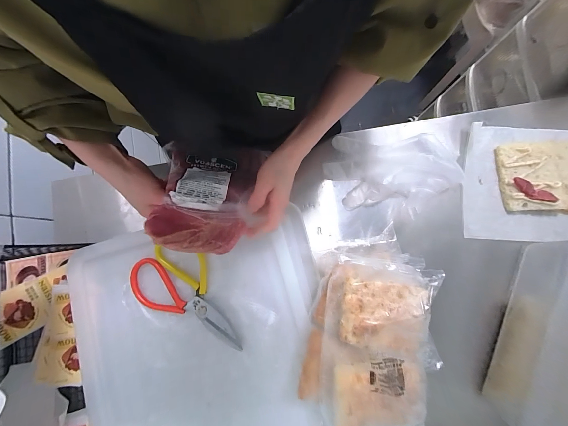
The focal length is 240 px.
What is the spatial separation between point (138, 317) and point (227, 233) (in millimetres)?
218

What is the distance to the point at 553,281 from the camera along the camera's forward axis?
350 millimetres

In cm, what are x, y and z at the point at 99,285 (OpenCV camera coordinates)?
(-29.0, 11.4, 37.8)

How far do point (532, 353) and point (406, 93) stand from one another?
4.420ft

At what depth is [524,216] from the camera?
419mm

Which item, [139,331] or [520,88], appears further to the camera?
[520,88]

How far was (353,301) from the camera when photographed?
0.30 meters

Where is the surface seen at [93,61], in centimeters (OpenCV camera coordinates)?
(-12.9, -10.3, 16.3)

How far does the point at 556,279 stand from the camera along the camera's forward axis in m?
0.35

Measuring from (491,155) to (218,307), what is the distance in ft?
1.80

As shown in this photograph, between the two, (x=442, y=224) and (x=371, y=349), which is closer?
(x=371, y=349)

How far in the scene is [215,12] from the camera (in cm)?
14.8

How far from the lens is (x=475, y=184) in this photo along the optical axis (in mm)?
434

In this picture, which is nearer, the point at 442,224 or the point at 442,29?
the point at 442,29

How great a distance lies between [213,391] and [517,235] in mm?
543

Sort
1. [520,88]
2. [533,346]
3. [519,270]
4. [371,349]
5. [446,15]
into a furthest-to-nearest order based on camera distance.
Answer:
[520,88] > [519,270] > [533,346] > [371,349] > [446,15]

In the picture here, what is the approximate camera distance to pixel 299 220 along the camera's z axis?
0.42 m

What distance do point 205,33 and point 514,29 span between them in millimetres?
1035

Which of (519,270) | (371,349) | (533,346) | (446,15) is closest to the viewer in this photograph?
(446,15)

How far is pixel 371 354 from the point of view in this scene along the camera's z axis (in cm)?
29.2

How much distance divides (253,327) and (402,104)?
1.43 m

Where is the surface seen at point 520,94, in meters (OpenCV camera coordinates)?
(0.679, -0.341, 0.690)

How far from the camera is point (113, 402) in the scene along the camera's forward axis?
13.85 inches
